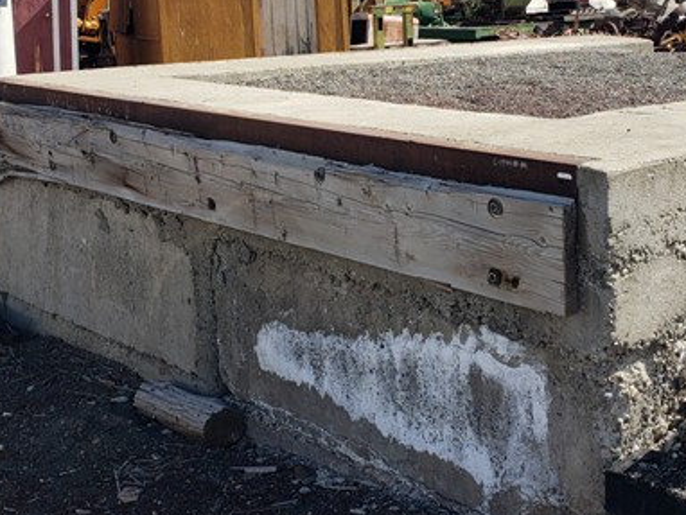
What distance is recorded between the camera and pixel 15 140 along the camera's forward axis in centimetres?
644

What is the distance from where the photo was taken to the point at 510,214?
11.6ft

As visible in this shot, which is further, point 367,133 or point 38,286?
point 38,286

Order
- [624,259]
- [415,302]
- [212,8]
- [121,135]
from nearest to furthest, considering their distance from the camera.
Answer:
[624,259], [415,302], [121,135], [212,8]

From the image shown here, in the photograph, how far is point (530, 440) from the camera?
3856mm

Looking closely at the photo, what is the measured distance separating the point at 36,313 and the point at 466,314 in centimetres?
346

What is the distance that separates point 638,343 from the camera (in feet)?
11.8

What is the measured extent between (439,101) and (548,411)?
2418mm

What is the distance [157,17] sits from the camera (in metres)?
11.0

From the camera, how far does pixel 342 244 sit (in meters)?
4.25

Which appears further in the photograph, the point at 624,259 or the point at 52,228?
the point at 52,228

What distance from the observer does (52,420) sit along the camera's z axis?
564cm

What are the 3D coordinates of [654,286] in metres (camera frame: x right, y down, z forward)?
(0.95, 0.09, 3.59)

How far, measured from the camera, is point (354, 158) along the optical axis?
4274mm

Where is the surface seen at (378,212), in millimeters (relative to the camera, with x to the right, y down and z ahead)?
(121, -154, 4051)

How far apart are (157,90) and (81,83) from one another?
738mm

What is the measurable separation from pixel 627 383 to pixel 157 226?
265 centimetres

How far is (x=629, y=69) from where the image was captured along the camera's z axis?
7607mm

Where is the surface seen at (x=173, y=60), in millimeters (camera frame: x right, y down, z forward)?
(-1543, -1807, 10895)

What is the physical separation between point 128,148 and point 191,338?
90cm

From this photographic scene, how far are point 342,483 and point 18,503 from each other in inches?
50.9

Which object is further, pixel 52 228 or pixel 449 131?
pixel 52 228

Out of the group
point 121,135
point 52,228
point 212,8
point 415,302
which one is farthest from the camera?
point 212,8
